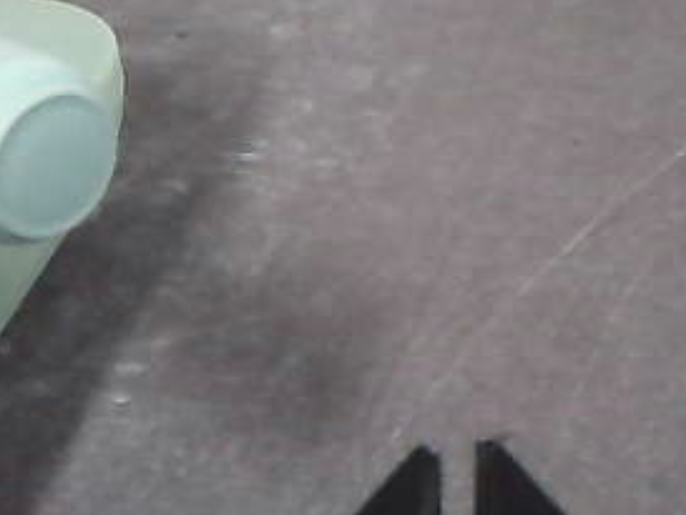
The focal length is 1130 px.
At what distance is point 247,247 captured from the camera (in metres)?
0.346

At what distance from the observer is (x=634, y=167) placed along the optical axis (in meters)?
0.372

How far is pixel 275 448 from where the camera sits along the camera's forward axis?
11.08 inches

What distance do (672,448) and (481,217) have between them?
10.6 cm

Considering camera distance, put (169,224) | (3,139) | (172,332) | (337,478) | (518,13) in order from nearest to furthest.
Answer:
(3,139) < (337,478) < (172,332) < (169,224) < (518,13)

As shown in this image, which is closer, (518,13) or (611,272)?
(611,272)

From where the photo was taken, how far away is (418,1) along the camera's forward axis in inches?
18.82

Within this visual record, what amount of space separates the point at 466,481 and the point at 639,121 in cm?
17.8

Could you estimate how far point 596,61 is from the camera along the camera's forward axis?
1.412 feet

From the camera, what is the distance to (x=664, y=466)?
0.270m

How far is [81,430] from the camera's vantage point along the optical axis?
289 millimetres

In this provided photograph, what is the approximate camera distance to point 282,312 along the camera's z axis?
321mm

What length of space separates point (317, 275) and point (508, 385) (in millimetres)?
70

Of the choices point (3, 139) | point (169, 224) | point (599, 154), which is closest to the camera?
point (3, 139)

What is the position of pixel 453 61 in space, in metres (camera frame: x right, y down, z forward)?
(0.043, -0.076, 0.434)

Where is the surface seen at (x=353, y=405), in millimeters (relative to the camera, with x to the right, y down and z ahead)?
(3, 38, 291)

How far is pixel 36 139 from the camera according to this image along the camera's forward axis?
183 millimetres

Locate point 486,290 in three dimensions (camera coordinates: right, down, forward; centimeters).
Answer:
(4.1, 1.0, 32.5)

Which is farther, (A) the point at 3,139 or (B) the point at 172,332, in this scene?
(B) the point at 172,332

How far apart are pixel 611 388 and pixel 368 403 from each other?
2.50 inches

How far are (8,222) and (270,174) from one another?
193 mm

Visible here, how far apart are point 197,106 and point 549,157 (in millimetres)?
128

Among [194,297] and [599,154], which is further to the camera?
[599,154]
